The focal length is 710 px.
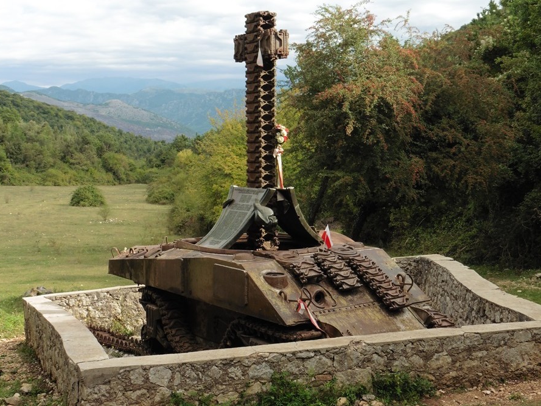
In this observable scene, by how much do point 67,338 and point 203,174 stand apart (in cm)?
1969

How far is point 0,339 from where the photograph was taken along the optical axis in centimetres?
1053

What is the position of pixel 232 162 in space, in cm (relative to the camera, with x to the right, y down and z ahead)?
(-131, -137, 2436)

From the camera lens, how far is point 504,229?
52.9 ft

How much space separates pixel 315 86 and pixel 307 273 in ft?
38.0

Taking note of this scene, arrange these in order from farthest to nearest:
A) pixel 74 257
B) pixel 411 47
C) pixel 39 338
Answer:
1. pixel 74 257
2. pixel 411 47
3. pixel 39 338

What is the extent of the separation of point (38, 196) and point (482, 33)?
93.8 ft

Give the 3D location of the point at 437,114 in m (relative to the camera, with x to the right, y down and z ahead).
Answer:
(4.50, -2.39, 19.32)

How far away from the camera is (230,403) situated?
598 cm

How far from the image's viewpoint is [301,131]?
59.8 feet

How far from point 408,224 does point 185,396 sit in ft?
53.5

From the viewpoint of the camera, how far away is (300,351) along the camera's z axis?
243 inches

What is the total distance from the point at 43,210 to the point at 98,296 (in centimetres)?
2674

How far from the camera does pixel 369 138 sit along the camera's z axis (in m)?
17.7

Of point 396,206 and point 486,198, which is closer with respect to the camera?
point 486,198

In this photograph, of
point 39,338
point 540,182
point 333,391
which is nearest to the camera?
point 333,391

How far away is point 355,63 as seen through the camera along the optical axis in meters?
18.1

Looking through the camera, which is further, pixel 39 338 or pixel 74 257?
pixel 74 257

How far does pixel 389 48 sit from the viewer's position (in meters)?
18.4

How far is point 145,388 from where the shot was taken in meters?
5.87

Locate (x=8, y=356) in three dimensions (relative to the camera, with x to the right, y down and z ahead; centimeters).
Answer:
(-349, 204, 946)

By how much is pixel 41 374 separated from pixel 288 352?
3.74 meters

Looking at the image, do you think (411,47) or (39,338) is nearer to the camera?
(39,338)
